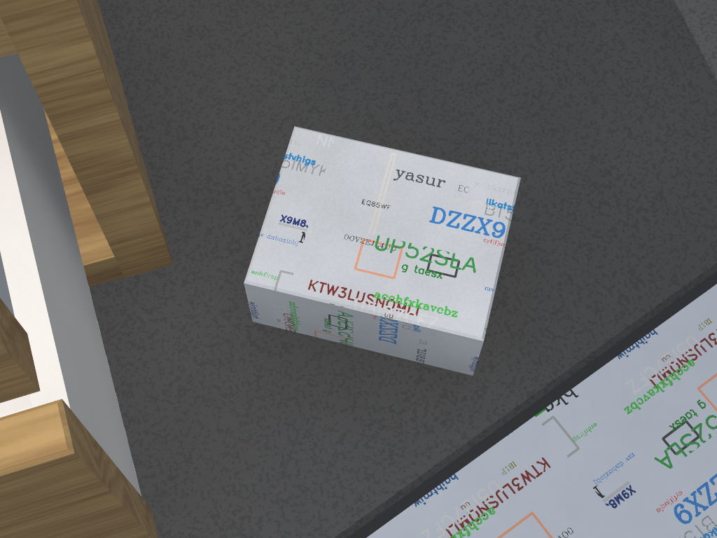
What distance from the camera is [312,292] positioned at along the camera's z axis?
1.139 feet

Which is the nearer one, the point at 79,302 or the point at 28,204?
the point at 28,204

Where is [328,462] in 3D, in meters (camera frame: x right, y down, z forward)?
(-0.010, 0.062, 0.362)

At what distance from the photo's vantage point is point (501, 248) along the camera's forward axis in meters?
0.353

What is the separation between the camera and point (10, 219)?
273mm

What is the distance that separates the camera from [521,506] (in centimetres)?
124.6

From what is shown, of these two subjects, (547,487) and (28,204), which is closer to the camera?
(28,204)

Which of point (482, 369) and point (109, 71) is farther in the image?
point (482, 369)

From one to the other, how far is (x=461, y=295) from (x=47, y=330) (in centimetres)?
13.4

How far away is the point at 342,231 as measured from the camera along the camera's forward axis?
13.99 inches

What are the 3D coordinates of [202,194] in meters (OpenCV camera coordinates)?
(-0.055, -0.026, 0.400)

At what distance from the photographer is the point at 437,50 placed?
42.4 centimetres

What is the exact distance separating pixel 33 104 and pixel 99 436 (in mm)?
128

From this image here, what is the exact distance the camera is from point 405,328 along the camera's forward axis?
349 mm

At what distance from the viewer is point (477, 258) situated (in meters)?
0.352

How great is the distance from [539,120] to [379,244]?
0.095 m

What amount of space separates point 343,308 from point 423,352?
1.36 inches
